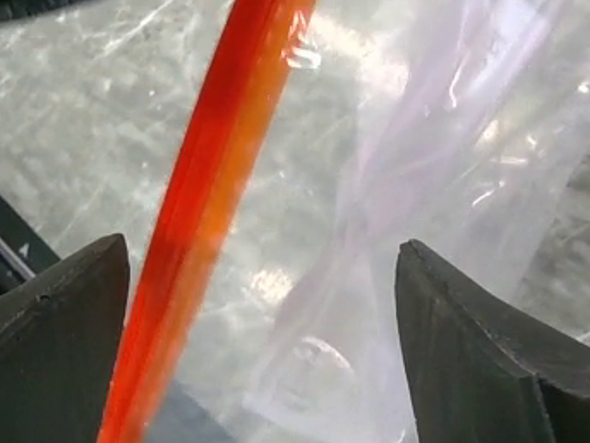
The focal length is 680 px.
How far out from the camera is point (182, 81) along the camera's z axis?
15.89 inches

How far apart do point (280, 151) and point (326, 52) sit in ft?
0.20

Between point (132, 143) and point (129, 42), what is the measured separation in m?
0.07

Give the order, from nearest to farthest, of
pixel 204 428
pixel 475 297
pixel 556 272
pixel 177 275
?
1. pixel 475 297
2. pixel 177 275
3. pixel 556 272
4. pixel 204 428

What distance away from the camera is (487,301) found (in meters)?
0.11

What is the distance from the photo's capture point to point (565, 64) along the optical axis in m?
0.33

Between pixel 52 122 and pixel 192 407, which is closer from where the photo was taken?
pixel 192 407

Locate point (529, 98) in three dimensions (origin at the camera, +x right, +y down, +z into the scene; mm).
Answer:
(116, -61, 334)

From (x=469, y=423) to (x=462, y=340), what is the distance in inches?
0.44

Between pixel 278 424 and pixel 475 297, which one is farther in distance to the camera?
pixel 278 424

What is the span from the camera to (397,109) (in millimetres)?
357

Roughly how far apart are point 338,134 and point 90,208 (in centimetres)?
16.5

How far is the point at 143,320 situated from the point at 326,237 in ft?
0.70

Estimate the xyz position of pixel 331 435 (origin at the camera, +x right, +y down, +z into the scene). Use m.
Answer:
(0.019, 0.109, 0.355)

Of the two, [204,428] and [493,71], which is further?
[204,428]

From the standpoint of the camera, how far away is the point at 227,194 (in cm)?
14.6

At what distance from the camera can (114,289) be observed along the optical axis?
14.1 cm

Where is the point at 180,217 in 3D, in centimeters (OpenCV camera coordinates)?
(-2.5, -0.1, 14.6)

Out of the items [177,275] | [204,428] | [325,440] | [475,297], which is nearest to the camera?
[475,297]

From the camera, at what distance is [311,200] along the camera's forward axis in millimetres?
369

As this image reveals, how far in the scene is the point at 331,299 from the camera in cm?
36.0

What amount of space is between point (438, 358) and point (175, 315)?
66 mm

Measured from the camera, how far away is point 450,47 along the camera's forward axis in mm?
350
